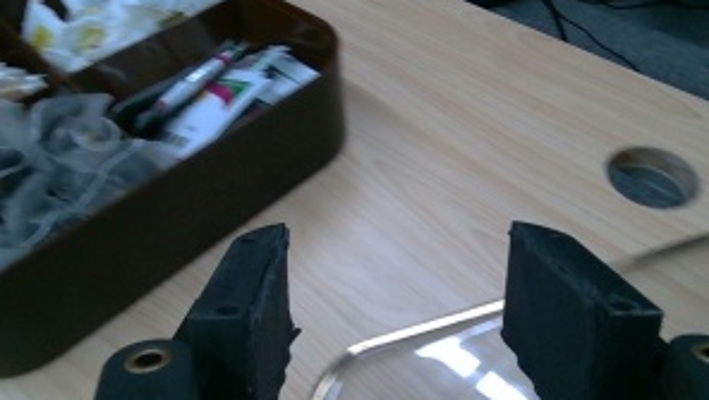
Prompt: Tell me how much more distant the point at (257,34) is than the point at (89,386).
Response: about 5.0 inches

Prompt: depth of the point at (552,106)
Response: about 13.4 inches

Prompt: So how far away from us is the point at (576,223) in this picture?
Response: about 10.9 inches

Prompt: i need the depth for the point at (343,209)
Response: about 11.5 inches

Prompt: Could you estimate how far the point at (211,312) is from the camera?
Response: about 2.7 inches

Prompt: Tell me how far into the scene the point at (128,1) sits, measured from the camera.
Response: about 14.1 inches

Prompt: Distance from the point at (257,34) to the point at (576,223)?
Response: about 9.3 inches

